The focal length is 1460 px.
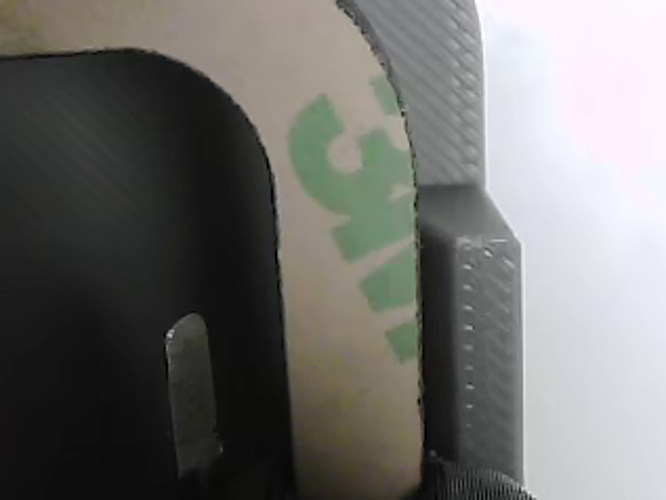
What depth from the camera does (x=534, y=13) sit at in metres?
0.198

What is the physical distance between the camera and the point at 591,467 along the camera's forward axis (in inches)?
8.47

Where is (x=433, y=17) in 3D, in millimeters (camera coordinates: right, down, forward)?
(10, -23, 145)

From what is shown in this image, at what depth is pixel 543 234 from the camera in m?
0.206

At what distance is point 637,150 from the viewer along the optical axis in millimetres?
204

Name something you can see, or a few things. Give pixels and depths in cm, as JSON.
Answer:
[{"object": "holder", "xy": [438, 49], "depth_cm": 14.6}]

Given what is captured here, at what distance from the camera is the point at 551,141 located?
0.203m

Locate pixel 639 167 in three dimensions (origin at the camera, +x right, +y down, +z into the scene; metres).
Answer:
(0.044, -0.012, 0.204)

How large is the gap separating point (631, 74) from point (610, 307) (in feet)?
0.112

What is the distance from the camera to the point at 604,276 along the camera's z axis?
20.8cm

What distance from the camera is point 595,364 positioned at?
21.1 cm

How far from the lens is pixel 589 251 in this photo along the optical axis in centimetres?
20.7
